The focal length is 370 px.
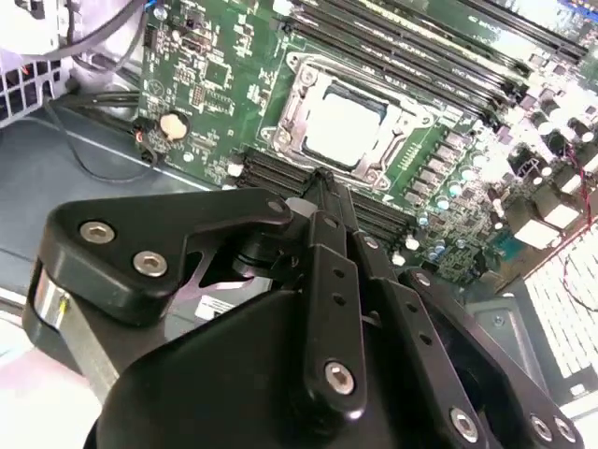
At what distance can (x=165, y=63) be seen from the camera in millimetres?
252

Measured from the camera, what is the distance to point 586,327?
8.22 inches

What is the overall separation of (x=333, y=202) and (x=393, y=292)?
5.4 centimetres

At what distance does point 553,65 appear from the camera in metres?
0.212

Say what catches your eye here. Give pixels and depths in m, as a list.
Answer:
- cpu [343,124]: 0.249 m

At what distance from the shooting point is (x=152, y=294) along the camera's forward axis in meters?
0.069

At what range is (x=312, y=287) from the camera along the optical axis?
85mm

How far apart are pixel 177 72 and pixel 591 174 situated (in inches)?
11.12

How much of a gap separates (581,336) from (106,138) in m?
0.359

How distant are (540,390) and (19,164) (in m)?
0.317

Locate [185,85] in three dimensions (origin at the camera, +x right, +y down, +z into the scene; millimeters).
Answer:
(-79, -96, 260)

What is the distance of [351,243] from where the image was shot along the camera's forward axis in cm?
12.7

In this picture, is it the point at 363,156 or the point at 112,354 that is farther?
the point at 363,156

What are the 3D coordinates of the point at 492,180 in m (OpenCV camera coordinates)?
(0.140, -0.030, 0.264)

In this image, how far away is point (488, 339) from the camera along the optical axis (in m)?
0.106

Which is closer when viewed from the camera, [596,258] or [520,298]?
[596,258]

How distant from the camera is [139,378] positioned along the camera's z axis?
57mm

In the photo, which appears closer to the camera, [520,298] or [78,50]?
[78,50]
